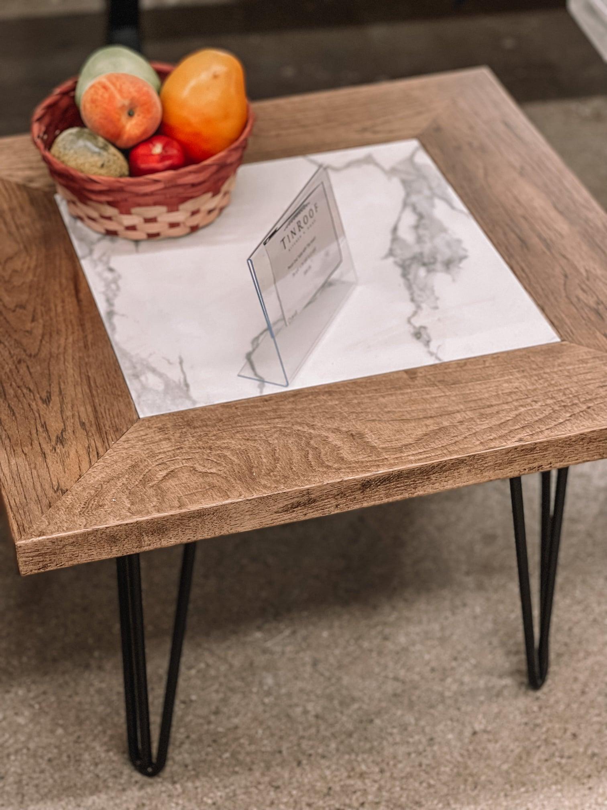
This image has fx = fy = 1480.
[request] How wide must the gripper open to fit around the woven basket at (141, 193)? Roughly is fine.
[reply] 0.2 m
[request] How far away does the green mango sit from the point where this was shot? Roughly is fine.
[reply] 1.5 m
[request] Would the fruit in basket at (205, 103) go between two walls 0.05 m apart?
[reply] No
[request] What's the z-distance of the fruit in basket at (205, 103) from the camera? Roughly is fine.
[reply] 1.4 m
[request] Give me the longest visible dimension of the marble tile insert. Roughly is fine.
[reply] 0.4 m
